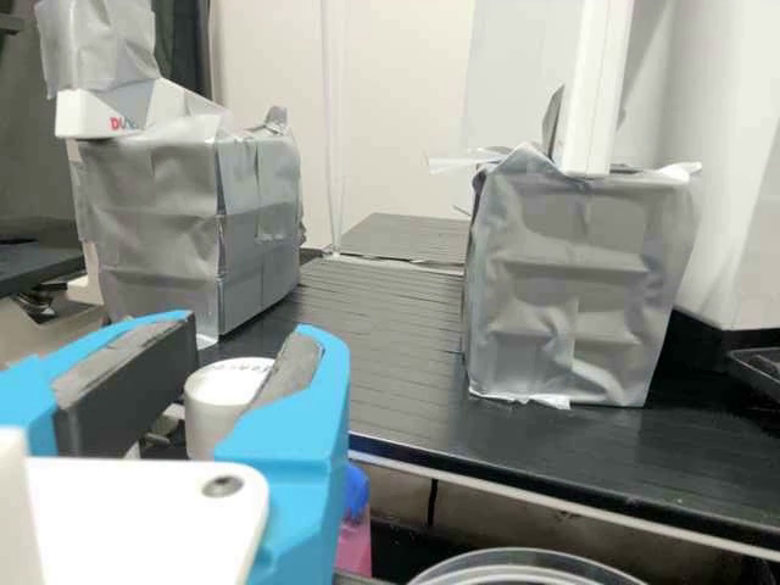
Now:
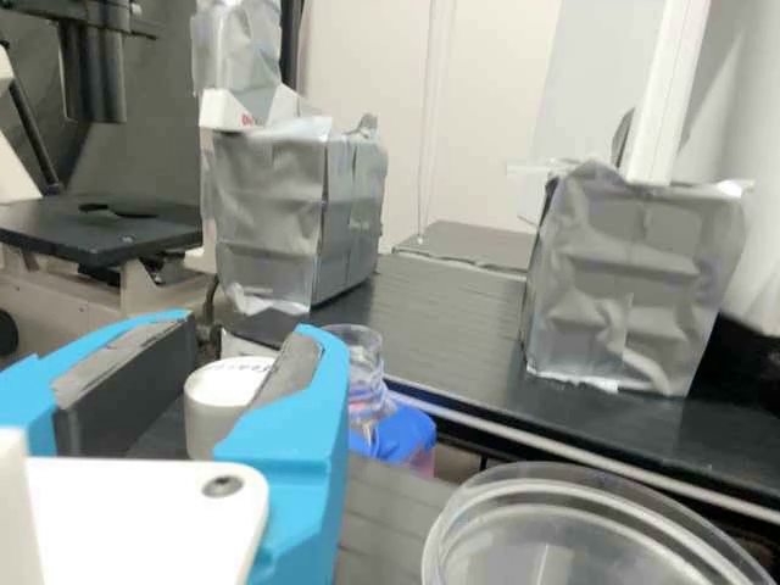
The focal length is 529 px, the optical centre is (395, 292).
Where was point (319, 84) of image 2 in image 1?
[236, 74]
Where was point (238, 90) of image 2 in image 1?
[101, 89]
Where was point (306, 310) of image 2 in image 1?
[214, 342]
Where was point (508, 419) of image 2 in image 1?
[453, 463]
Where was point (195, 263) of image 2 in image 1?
[81, 295]
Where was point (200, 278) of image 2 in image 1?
[90, 311]
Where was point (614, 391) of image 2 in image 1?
[566, 407]
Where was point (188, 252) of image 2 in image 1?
[70, 283]
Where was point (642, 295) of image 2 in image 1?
[588, 299]
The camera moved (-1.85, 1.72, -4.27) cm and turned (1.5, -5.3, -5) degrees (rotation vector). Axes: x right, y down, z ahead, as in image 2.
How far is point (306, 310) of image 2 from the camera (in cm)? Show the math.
Match in image 1: (214, 342)
Lens distortion: small
Without the rotation = (214, 342) rotated by (-1.5, 5.3, 5) degrees = (263, 341)
Disparity in x = 263 - 306 = -43 px
Pixels from centre = 263 - 395 = -132 px
Depth = (focal length * move right - pixels from centre * move ahead) / disparity = (529 * (-1.85) - (-132) * (-4.27)) / (-43) = (-978.65 - 563.64) / (-43) = -1542.29 / (-43) = 35.9 cm
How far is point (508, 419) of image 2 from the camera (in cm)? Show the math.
Match in image 1: (453, 463)
Lens distortion: small
Without the rotation = (453, 463) rotated by (-1.5, 5.3, 5) degrees = (488, 488)
Disparity in y = 488 - 419 = 69 px
Pixels from centre = 488 - 292 = 196 px
Depth = (focal length * move down - pixels from centre * move ahead) / disparity = (529 * 1.72 - 196 * (-4.27)) / 69 = (909.88 - (-836.92)) / 69 = 1746.8 / 69 = 25.3 cm
